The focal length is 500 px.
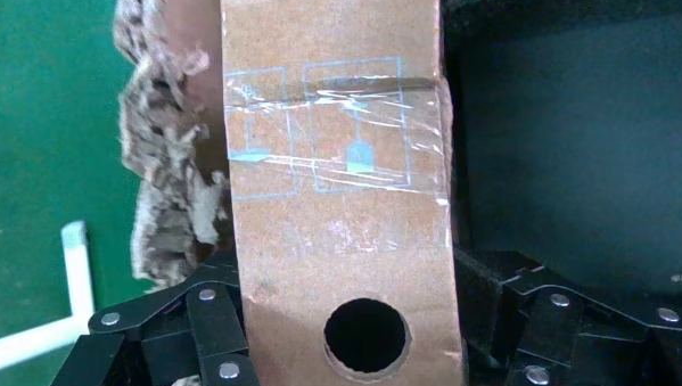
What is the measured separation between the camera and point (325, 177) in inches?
4.81

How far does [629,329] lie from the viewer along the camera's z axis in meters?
0.110

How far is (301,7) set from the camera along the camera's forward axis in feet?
0.400

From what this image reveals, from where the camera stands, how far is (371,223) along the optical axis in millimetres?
122

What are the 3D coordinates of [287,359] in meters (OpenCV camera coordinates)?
(-0.014, 0.042, 0.122)

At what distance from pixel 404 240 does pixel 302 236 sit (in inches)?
0.99

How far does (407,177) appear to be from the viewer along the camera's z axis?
0.121 metres

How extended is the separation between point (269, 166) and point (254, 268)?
2.6 cm

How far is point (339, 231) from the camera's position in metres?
0.122

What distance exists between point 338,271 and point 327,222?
0.041 feet

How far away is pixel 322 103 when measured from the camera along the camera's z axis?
122mm

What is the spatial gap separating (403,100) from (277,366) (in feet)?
0.238

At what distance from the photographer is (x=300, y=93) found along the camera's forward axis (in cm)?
12.2

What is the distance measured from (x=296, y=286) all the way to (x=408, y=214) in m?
0.033

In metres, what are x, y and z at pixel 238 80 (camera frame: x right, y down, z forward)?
(-0.026, -0.028, 0.123)

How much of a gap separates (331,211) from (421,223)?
0.072ft

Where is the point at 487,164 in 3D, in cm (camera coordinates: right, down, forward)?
(8.5, -1.6, 29.3)

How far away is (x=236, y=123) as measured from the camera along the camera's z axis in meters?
0.124
